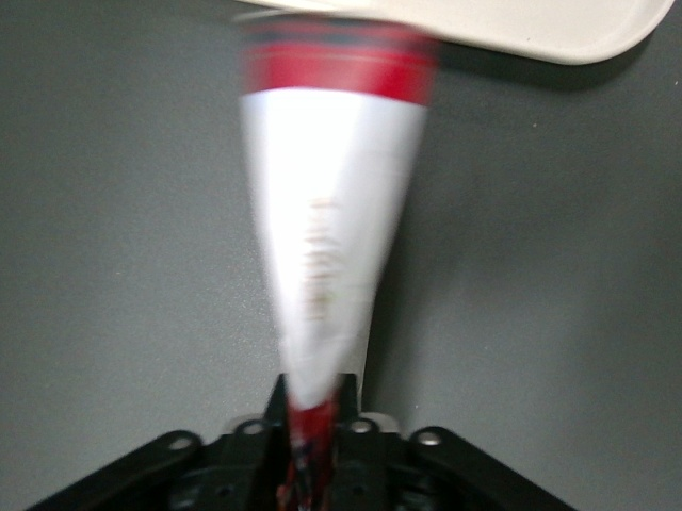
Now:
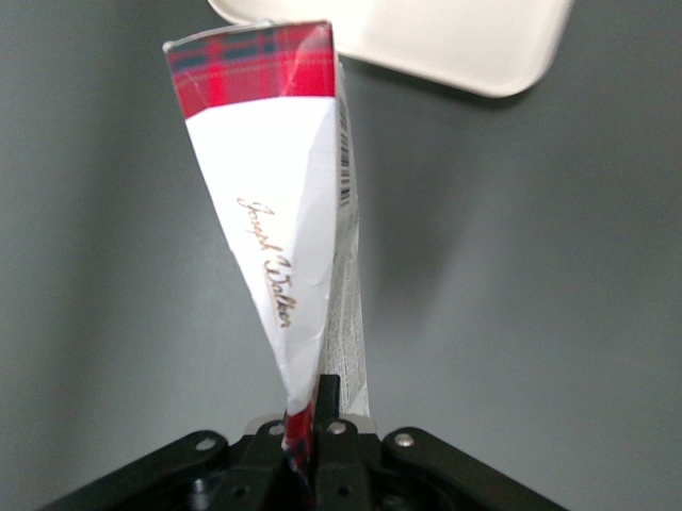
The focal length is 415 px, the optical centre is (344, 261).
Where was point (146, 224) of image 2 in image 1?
[12, 308]
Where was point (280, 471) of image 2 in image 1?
on the gripper
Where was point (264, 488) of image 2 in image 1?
on the gripper
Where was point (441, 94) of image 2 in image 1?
[482, 70]
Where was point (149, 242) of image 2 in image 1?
[19, 336]
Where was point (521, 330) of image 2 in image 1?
[651, 486]
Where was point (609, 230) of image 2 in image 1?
out of view
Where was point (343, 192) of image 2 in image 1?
moved
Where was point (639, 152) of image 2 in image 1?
out of view
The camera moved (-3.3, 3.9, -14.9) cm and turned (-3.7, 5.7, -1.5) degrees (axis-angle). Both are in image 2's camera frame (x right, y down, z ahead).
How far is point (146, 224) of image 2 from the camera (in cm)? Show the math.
Same point in image 1: (12, 308)
Lens distortion: small
Corrected for the turn = (12, 308) rotated by (3.7, -5.7, 1.5) degrees = (-61, 274)
Shift in x = -61 - 146 = -207 px
Pixels from centre = -61 - 344 = -405 px
Depth = (focal length · move right - pixels from centre · move ahead) / shift = (415 · (-3.3) - (-405) · (-14.9)) / (-207) = (-1369.5 - 6034.5) / (-207) = -7404 / (-207) = 35.8 cm
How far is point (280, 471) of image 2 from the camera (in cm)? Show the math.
Same point in image 1: it moves with the camera, so can't triangulate
Estimated depth ≈ 9.4 cm
